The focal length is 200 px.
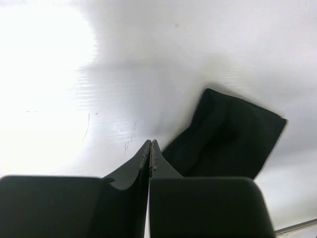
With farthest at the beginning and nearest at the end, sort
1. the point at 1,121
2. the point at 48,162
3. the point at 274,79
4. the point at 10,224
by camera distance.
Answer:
1. the point at 274,79
2. the point at 48,162
3. the point at 1,121
4. the point at 10,224

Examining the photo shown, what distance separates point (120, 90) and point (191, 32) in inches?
3.85

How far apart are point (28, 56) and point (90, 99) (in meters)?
0.066

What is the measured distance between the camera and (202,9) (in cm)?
19.8

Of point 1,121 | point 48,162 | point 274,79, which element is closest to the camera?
point 1,121

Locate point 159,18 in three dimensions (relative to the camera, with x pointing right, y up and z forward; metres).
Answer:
(0.001, 0.101, 0.192)

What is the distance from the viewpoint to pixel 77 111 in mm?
210

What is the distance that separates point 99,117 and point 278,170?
12.48 inches

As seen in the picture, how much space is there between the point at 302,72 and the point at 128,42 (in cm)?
23.9

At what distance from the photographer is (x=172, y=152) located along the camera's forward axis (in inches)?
10.18

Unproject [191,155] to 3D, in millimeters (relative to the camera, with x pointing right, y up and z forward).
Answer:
(45, -46, 261)

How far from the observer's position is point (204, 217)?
1.18 inches

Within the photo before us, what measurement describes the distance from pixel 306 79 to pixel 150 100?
225mm

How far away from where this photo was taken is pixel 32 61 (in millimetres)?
180

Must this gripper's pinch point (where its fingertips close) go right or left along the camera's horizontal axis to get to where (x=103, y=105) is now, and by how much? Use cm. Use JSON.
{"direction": "left", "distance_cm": 5.5}

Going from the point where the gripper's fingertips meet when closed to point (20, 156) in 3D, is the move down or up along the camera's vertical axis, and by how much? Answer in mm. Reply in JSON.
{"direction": "down", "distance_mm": 23}

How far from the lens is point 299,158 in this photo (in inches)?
13.45

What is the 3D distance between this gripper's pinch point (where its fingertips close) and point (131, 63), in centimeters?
9.5

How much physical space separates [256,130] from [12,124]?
0.293 m

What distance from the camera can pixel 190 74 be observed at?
0.225 m

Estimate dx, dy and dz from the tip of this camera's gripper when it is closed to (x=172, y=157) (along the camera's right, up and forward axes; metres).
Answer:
(0.025, -0.032, 0.110)

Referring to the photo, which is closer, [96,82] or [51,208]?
[51,208]

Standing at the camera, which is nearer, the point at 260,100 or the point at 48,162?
the point at 48,162

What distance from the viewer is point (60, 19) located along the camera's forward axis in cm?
17.1

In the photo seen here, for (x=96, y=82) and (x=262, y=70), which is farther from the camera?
(x=262, y=70)

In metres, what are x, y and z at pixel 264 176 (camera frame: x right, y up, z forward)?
(0.186, -0.098, 0.338)

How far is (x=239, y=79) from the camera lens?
0.244 meters
